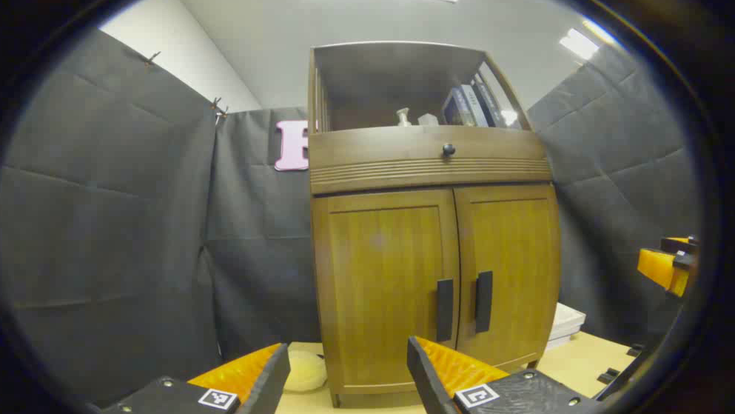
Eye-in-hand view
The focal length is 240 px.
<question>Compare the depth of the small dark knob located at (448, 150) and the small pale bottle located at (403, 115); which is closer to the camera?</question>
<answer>The small dark knob.</answer>
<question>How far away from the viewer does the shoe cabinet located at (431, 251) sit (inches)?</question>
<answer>15.7 inches.</answer>
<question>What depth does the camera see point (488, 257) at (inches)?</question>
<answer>15.1 inches.</answer>
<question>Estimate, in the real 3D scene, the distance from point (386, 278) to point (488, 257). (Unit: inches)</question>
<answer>7.5 inches.</answer>
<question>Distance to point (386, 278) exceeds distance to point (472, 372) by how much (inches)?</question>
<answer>12.0 inches.</answer>
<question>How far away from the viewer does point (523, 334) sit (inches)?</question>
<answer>13.4 inches.</answer>
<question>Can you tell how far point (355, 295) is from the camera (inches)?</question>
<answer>14.7 inches.</answer>
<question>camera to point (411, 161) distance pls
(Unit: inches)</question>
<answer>16.7 inches.</answer>
